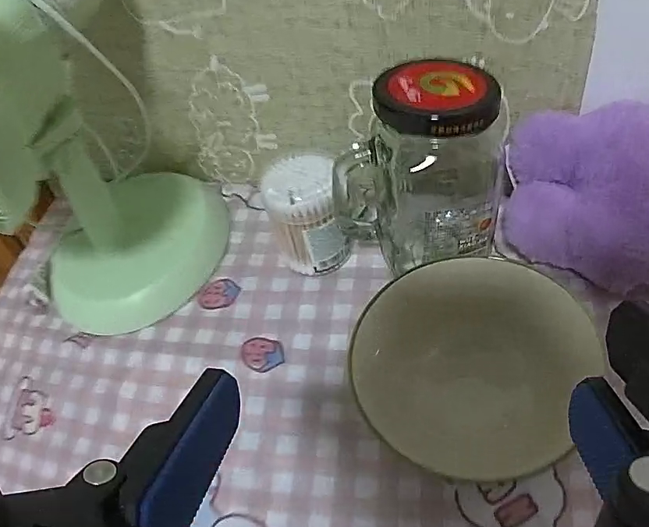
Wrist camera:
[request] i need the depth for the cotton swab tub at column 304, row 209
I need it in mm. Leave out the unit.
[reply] 306
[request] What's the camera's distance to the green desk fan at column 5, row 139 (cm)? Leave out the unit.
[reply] 18.8
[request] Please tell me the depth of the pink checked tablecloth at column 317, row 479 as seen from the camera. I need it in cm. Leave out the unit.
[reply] 25.5
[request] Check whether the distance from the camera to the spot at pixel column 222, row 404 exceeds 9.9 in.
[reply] no
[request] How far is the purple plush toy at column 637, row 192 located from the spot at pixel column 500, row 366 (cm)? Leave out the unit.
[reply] 14.7
